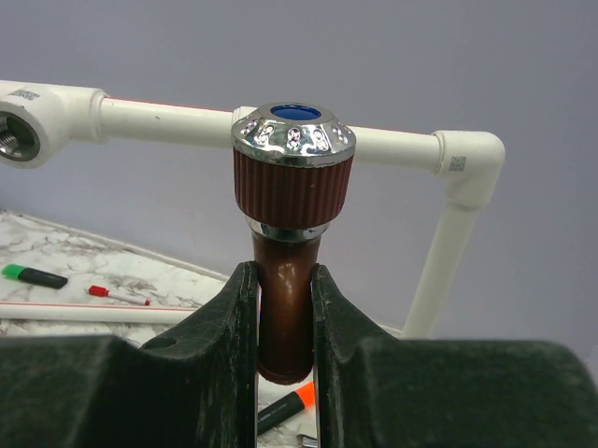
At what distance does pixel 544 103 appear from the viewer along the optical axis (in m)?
0.43

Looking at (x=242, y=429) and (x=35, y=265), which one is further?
(x=35, y=265)

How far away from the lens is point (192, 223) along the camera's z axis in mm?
677

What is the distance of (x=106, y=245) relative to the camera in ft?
2.41

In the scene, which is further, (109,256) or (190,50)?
(109,256)

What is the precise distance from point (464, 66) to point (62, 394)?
1.656ft

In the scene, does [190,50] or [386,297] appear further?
[386,297]

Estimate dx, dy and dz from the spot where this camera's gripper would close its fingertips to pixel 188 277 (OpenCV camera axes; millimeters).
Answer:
(-206, 75, 532)

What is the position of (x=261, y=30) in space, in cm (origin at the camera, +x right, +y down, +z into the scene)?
(-5.4, -26.0, 48.1)

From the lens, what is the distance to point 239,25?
1.595 ft

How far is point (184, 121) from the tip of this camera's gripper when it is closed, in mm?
128

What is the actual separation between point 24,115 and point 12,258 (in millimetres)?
628

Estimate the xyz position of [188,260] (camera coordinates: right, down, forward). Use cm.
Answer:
(-22.3, 6.7, 71.9)

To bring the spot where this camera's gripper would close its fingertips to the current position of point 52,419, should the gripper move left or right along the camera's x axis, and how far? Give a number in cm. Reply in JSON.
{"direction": "left", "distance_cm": 1.6}

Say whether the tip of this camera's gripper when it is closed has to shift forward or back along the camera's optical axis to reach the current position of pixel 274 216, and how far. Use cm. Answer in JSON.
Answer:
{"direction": "back", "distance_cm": 4.2}

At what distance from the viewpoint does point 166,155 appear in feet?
2.06

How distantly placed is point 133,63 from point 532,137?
0.58 m

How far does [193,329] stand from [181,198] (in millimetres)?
610

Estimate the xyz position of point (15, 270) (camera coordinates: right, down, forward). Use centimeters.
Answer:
(-48.9, 7.4, 61.7)

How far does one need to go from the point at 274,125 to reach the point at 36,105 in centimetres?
16.6

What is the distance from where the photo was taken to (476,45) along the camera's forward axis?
424 millimetres

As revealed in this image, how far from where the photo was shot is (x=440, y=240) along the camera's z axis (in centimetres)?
28.4

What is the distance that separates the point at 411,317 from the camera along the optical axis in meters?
0.34

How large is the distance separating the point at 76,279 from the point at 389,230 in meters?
0.55

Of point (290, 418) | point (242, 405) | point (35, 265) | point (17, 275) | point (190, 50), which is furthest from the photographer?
point (35, 265)

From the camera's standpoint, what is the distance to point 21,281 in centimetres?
61.5

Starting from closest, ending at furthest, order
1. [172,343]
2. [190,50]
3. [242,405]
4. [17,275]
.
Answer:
1. [172,343]
2. [242,405]
3. [190,50]
4. [17,275]
